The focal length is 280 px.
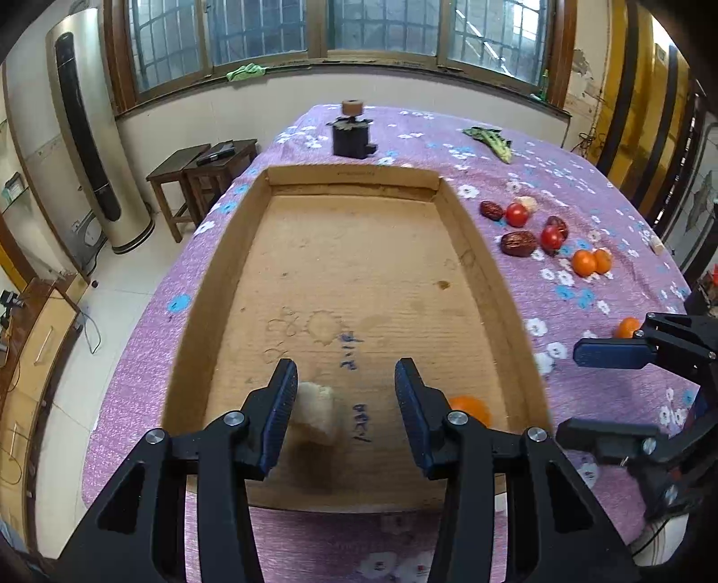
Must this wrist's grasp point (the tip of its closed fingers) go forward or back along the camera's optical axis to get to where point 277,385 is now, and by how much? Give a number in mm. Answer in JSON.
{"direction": "back", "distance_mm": 33}

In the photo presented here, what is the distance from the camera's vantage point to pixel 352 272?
8.78 inches

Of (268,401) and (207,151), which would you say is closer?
(268,401)

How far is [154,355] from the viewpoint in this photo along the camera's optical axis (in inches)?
6.65

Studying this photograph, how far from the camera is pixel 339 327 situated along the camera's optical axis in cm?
18.8

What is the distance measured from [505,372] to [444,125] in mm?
625

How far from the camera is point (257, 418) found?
0.08 meters

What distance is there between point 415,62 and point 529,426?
1.54 m

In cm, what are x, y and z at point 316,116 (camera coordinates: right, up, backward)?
(-6.9, 42.3, -55.8)

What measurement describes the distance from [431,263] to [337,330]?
108 mm

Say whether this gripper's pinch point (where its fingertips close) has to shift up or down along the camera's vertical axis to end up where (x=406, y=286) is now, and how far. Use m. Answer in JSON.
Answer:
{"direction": "up", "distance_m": 0.041}

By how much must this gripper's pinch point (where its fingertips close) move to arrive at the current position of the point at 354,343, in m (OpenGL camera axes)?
(0.006, 0.003, -0.049)

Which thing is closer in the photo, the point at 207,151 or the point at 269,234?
the point at 269,234

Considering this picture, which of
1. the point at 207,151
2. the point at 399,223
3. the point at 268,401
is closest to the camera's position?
the point at 268,401

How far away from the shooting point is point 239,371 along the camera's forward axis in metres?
0.16

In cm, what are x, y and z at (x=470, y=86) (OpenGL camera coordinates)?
(61.4, 102.0, -96.7)

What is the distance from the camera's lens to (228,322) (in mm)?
186

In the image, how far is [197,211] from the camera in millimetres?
1284

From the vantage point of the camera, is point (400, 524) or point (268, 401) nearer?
point (268, 401)

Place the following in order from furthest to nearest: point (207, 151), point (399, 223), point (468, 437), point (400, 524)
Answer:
point (207, 151), point (399, 223), point (400, 524), point (468, 437)

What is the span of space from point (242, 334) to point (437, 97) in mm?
1422

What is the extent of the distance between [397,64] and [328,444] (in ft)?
4.97

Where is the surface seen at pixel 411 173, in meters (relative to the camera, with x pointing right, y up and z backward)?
(0.074, 0.136, -0.285)

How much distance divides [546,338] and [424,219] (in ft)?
0.57

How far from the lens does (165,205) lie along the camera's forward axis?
4.090 ft

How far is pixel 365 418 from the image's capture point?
14.8cm

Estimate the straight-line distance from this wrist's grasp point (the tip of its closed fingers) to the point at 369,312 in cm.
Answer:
7.2
